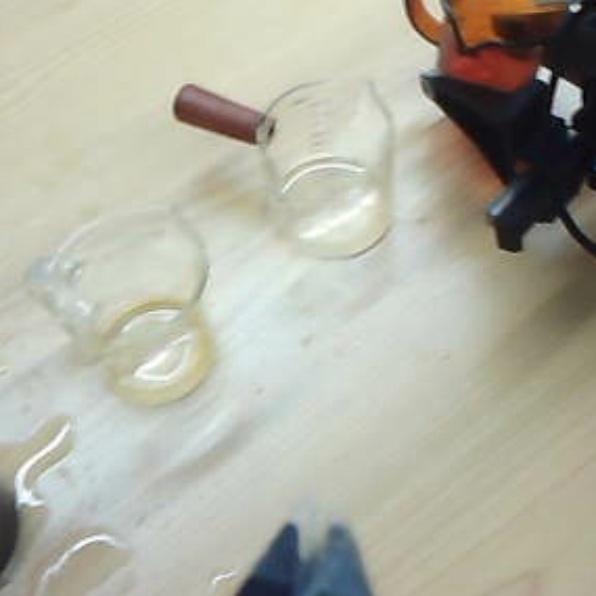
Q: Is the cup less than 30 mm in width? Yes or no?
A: no
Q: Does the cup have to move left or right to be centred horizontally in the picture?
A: right
